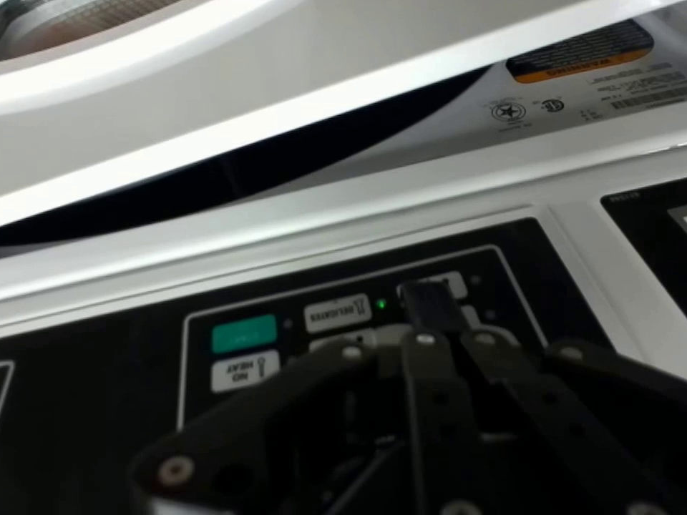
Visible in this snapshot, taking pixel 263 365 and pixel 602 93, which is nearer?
pixel 263 365

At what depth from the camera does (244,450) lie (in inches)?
3.52

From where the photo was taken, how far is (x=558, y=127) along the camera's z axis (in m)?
0.27

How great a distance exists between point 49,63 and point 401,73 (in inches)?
7.83

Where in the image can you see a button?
(459, 284)

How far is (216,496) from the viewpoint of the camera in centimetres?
8.4

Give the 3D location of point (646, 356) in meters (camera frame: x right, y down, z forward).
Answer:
(0.096, 0.032, 0.170)

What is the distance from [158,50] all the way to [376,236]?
6.61 inches

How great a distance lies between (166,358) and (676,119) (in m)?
0.23

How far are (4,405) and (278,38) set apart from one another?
19.7 cm

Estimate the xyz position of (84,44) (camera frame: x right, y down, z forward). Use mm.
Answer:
(-142, -116, 283)

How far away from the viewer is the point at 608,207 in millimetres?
210

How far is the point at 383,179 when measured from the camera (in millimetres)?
232

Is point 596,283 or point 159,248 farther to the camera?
point 159,248

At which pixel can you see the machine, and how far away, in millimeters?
[267, 233], 221 millimeters

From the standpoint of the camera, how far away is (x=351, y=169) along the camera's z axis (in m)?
0.27

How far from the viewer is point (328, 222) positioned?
0.22 meters

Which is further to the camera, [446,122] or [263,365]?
[446,122]

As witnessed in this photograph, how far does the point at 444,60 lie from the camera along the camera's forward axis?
210 millimetres
